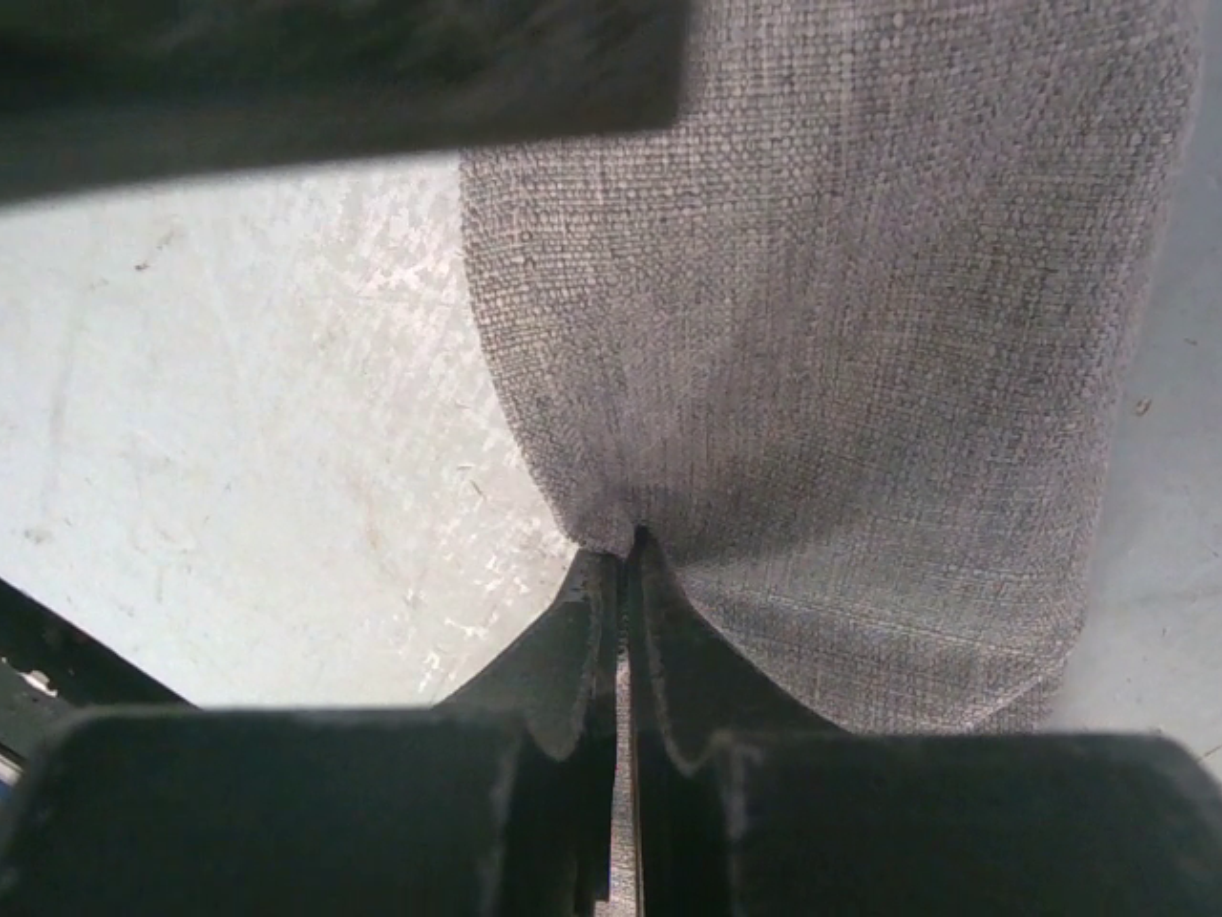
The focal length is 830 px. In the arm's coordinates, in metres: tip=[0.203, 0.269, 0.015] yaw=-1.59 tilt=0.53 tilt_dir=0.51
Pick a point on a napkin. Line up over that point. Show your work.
Napkin: pixel (848, 287)
Where the gripper would land: (634, 533)
Offset right in the picture ≈ 0.034 m
Offset up in the picture ≈ 0.051 m
Picture right, in the arm's axes = (cos(yaw), sin(yaw)) = (cos(-1.59), sin(-1.59)) = (-0.019, -1.000)
Picture up, in the arm's axes = (-sin(yaw), cos(yaw)) = (1.000, -0.019)
Move = offset right · picture right + offset up · picture up = 0.034 · (-0.019, -1.000) + 0.051 · (1.000, -0.019) = (0.050, -0.035) m
New position = tip + move = (0.203, 0.269) + (0.050, -0.035) = (0.253, 0.234) m
Length of the move = √(0.050² + (-0.035)²) = 0.061 m
Lined up before the move (within 0.02 m)? 0.061 ≥ 0.02, so no
